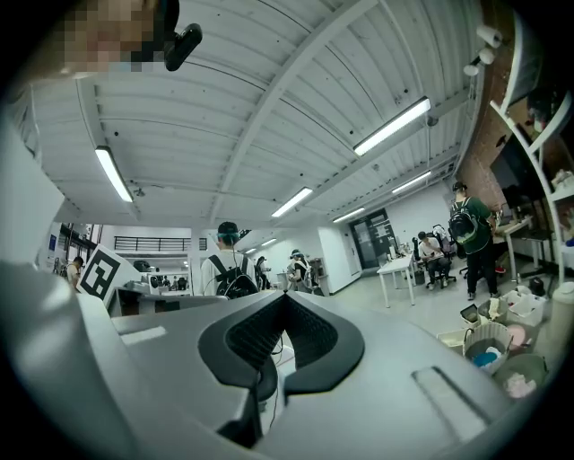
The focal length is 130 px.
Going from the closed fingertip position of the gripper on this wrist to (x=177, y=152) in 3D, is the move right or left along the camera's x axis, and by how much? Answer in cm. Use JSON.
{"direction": "left", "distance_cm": 147.3}

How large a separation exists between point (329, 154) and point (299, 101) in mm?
1075

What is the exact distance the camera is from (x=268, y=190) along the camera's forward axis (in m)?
2.796

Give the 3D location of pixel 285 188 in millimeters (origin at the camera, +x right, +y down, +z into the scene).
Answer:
(-26, -794, 2854)

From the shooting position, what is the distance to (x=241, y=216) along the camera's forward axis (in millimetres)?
3715

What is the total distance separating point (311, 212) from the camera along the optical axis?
4.514 meters

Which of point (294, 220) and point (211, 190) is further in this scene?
point (294, 220)

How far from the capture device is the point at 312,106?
1253 mm

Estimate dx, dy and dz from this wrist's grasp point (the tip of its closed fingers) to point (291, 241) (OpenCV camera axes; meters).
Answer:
(0.179, 0.616, 5.411)

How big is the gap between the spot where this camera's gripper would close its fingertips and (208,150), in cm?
208.0

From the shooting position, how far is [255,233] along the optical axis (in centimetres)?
550.9

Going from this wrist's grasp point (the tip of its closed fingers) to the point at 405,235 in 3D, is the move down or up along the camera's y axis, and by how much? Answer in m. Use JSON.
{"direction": "down", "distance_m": 0.335}

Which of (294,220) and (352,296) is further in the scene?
(294,220)

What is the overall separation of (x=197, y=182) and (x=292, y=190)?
1.949m

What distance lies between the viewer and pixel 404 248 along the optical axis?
10.841 feet

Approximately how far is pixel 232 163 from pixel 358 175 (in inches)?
106.09

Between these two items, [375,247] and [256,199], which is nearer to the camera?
[256,199]

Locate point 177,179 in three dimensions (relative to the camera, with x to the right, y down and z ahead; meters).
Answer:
(-1.842, -0.767, 1.836)

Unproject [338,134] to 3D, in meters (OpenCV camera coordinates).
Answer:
(0.756, -1.324, 1.687)

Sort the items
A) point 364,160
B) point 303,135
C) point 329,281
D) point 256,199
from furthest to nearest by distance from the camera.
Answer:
point 329,281, point 256,199, point 364,160, point 303,135

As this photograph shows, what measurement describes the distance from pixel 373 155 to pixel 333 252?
135.34 inches

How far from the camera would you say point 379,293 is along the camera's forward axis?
9.316 ft

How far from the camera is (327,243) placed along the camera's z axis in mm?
4626

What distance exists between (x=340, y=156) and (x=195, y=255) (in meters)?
3.908

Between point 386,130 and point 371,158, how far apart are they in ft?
2.872

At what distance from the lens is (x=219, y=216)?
3.496 meters

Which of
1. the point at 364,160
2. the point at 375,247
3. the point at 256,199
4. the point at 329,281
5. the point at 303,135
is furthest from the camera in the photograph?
the point at 375,247
